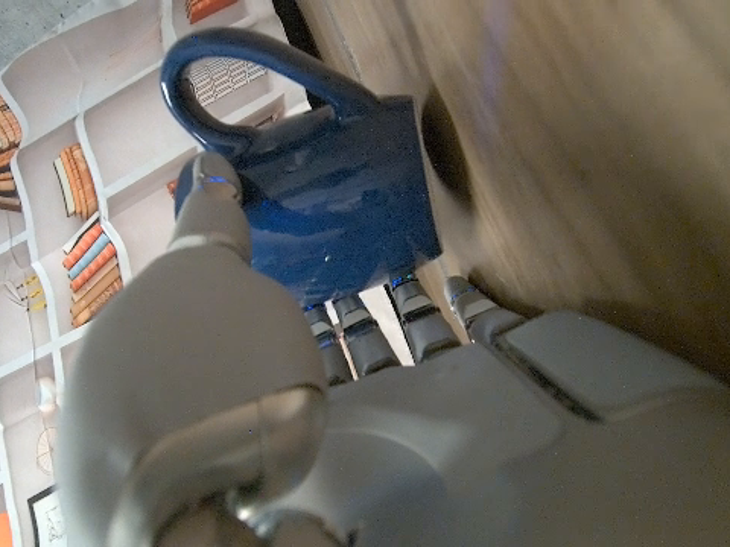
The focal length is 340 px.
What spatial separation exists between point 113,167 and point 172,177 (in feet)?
0.398

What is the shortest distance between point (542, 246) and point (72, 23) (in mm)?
889

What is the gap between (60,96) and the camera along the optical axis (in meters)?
0.590

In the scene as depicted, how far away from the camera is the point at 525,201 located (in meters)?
0.102

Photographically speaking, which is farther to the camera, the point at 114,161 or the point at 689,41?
the point at 114,161

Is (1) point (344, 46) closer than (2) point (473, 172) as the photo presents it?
No

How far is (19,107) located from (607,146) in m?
0.931

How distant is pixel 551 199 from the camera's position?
90 mm

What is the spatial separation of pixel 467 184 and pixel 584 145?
69mm

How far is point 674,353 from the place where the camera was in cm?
6.8

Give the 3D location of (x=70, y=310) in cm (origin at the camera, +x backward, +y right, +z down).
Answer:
(-51.7, -50.2, 5.8)

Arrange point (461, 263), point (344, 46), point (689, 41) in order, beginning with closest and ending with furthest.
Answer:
point (689, 41), point (461, 263), point (344, 46)

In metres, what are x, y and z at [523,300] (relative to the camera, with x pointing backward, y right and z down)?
(-0.131, 0.057, 0.009)

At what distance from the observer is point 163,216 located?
520mm

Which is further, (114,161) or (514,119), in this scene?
(114,161)

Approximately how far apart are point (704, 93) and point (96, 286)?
688mm

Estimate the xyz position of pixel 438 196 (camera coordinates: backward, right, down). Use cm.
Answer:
(-19.0, 3.8, -3.8)

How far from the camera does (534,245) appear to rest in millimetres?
108

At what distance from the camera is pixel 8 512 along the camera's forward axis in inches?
18.26

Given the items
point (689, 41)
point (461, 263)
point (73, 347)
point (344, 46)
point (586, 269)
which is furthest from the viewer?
point (73, 347)

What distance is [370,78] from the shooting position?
239 millimetres

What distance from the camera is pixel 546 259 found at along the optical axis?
0.339ft

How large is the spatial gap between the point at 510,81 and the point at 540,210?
0.102ft
